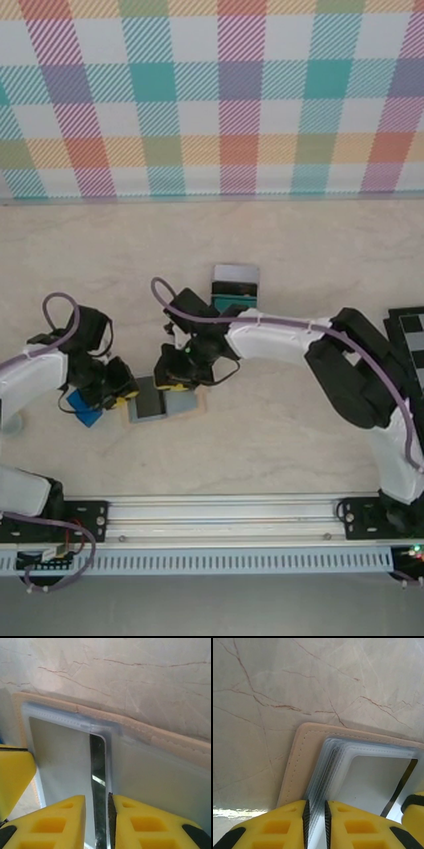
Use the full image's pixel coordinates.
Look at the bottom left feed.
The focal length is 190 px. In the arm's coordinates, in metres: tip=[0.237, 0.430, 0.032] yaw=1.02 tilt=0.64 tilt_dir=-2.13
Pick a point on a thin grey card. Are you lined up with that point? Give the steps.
Thin grey card: at (64, 763)
Going straight down, the gripper lands at: (104, 797)
Offset right in the picture ≈ -0.028 m
Offset up in the picture ≈ 0.009 m
Picture right, in the arm's axes = (cos(yaw), sin(yaw)) = (cos(1.02), sin(1.02)) = (0.523, 0.852)
Picture up, in the arm's axes = (-sin(yaw), cos(yaw)) = (-0.852, 0.523)
Move = offset right × picture right + offset up × picture up = -0.028 × (0.523, 0.852) + 0.009 × (-0.852, 0.523) = (-0.022, -0.019) m
Target = tip + move = (0.237, 0.430) + (-0.022, -0.019) = (0.215, 0.411) m
Length of the move = √((-0.022)² + (-0.019)²) = 0.029 m
Lined up (within 0.02 m)? 0.029 ≥ 0.02, so no
